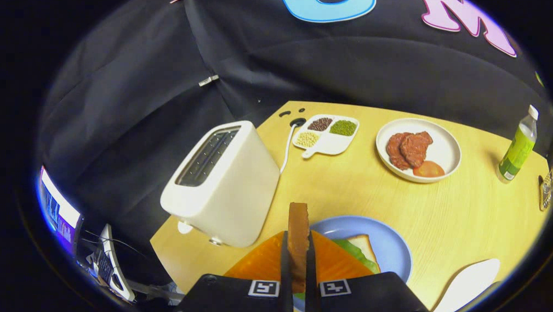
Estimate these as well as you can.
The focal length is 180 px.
Query: distance camera point (x=176, y=227)
Options: 827 millimeters | 403 millimeters
Result: 403 millimeters
Query: Would you say the white plate at (x=440, y=145) sits under 200 millimeters away from the camera?
Options: No | Yes
Result: No
Query: Please give distance of point (x=368, y=143) from the small white divided dish at (x=328, y=143).
Options: 29 millimeters | 43 millimeters | 96 millimeters | 65 millimeters
Result: 96 millimeters
Query: Say the depth of the white toaster at (x=224, y=182).
Options: 114 millimeters | 238 millimeters | 164 millimeters
Result: 238 millimeters
